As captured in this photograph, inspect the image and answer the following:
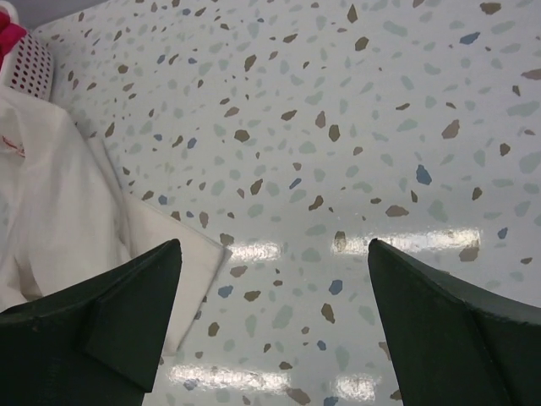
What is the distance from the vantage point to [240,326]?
347 millimetres

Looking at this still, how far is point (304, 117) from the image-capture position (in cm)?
38.0

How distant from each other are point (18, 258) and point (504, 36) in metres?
0.58

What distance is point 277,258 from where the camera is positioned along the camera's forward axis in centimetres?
35.2

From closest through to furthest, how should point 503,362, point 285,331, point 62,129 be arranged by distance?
point 503,362, point 285,331, point 62,129

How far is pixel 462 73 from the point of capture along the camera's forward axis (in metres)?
0.33

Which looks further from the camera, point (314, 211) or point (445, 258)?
point (314, 211)

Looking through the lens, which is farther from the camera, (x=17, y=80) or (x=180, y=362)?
(x=17, y=80)

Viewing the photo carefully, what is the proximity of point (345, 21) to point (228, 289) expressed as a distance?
340mm

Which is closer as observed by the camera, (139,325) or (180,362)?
(139,325)

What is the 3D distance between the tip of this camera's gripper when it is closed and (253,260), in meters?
0.22

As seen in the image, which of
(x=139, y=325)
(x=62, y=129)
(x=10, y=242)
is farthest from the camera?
(x=62, y=129)

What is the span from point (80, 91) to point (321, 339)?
1.699 ft

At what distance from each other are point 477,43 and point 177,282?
0.37 meters

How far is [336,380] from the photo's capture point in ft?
1.00

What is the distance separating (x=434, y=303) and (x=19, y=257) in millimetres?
463

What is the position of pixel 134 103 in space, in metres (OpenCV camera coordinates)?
(-0.206, -0.151, 0.479)

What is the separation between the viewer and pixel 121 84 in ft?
1.64

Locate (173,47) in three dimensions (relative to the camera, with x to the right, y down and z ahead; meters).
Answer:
(-0.150, -0.233, 0.479)

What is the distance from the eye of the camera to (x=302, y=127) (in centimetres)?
37.9

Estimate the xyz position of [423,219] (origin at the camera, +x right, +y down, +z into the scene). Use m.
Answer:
(0.139, 0.011, 0.313)

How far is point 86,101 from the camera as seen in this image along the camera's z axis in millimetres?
516

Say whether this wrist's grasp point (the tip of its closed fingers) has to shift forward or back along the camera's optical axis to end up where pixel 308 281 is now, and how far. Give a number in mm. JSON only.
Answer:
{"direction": "forward", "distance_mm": 186}

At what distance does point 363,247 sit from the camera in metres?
0.33

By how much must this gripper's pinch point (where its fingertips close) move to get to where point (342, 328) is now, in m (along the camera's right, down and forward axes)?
(0.063, 0.096, 0.165)

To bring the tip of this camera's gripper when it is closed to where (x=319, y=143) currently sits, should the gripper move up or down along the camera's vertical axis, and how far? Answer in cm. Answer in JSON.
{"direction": "up", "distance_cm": 8.9}

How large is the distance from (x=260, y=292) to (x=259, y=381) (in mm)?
87
